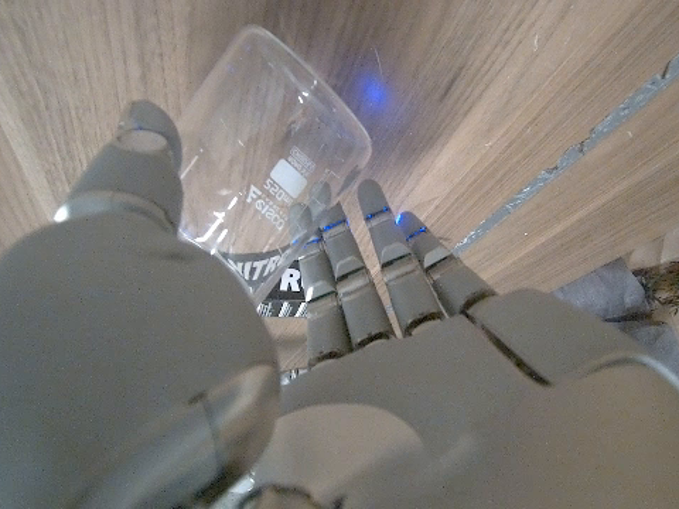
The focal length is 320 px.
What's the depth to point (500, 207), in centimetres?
about 29.0 cm
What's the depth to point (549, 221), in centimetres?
about 31.8 cm
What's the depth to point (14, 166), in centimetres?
about 21.2 cm
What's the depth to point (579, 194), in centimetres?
about 28.3 cm
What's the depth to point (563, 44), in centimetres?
about 17.0 cm
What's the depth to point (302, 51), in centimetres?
about 16.7 cm
